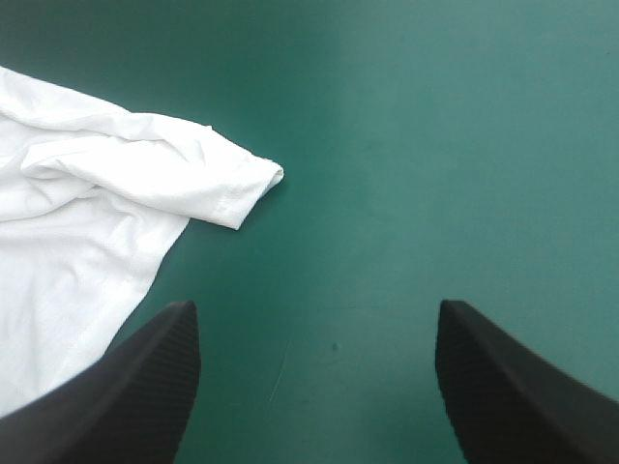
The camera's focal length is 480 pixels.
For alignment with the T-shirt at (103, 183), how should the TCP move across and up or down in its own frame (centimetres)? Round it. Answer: Go 16 cm left and 4 cm down.
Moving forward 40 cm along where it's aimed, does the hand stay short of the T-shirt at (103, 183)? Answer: nope
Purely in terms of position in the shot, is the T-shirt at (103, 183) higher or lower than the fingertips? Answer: In the shot, the T-shirt at (103, 183) appears higher than the fingertips.
